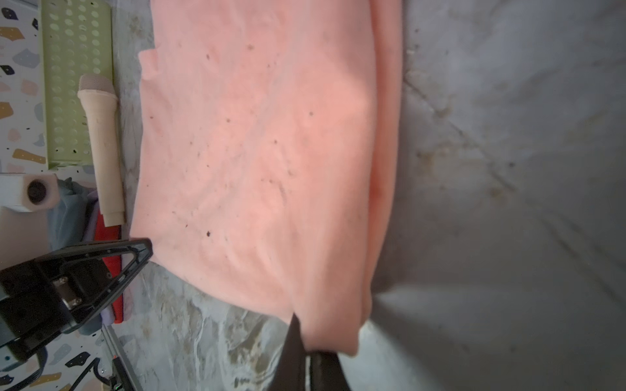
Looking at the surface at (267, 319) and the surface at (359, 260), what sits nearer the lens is the surface at (359, 260).
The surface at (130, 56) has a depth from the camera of 0.326 m.
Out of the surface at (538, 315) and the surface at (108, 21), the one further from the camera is the surface at (108, 21).
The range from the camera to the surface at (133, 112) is 0.325 m.
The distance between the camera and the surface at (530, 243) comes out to 0.063 m.
